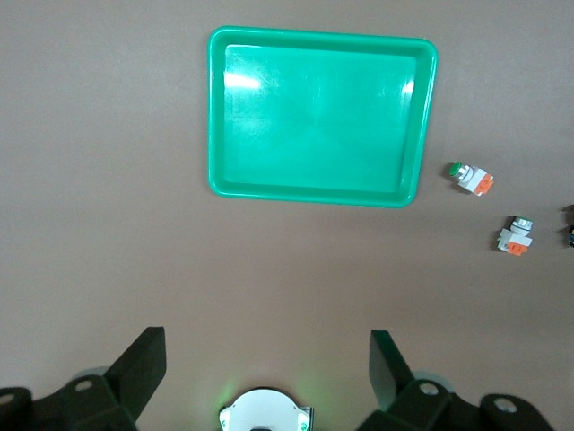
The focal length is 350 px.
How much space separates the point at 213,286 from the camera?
0.64 m

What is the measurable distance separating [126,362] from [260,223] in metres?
0.49

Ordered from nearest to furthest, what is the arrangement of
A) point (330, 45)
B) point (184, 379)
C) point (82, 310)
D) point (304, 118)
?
point (330, 45), point (304, 118), point (82, 310), point (184, 379)

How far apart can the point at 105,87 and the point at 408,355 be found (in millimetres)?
724

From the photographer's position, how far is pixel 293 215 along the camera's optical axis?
1.974 feet

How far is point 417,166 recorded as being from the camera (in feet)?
1.81

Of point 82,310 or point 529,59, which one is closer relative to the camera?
point 529,59

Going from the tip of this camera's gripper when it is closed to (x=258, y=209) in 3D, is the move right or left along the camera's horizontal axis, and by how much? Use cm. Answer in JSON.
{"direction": "left", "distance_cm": 4.3}

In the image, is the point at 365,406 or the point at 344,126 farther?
the point at 365,406

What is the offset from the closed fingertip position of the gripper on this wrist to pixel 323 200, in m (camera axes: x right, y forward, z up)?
(0.065, 0.404, 0.093)

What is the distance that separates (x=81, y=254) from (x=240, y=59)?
1.453 ft

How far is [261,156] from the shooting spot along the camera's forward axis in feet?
1.88

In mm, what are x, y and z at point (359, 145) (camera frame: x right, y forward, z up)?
(113, 565, 121)

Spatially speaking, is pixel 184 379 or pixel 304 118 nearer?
pixel 304 118

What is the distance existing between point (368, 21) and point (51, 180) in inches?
22.56

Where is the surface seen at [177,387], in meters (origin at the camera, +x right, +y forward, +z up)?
(-0.234, 0.715, -0.348)

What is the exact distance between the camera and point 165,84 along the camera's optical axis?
539 mm

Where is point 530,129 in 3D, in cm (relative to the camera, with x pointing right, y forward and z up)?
(38.9, 55.7, 14.5)

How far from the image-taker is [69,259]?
628 mm

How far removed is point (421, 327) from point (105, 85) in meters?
0.70

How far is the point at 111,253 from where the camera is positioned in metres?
0.62

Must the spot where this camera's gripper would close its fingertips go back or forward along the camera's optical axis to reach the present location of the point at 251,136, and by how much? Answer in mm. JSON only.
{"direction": "forward", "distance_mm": 398}

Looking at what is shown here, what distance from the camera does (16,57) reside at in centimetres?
52.8

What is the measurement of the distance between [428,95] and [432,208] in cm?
18.9

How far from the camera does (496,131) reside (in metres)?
0.56

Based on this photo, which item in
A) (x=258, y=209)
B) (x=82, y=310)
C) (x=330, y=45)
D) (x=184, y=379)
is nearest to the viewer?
(x=330, y=45)

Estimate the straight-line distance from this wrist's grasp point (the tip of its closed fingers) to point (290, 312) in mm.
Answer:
508
